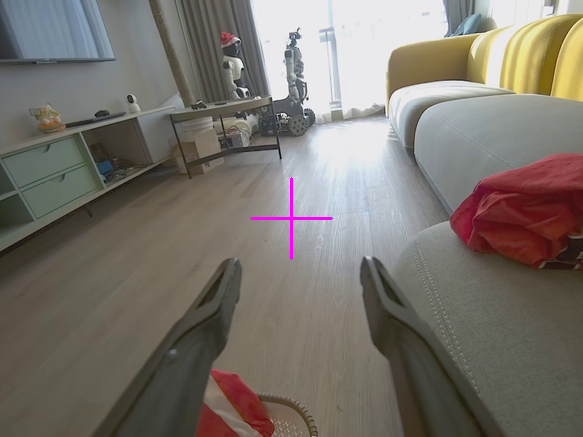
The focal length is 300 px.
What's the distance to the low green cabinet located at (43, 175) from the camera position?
I'd say 146cm.
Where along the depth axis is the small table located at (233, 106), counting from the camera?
The depth is 206cm.
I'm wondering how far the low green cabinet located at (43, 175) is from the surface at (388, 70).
About 258cm.
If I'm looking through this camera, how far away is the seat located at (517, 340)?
Estimated at 26cm.
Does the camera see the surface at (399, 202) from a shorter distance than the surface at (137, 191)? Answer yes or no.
yes
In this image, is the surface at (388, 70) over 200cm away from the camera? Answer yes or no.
yes
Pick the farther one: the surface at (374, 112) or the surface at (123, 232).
The surface at (374, 112).
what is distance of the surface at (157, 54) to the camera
Around 291cm.
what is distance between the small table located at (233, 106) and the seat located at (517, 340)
I get 208cm.
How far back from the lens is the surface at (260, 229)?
Somewhere near 136cm.
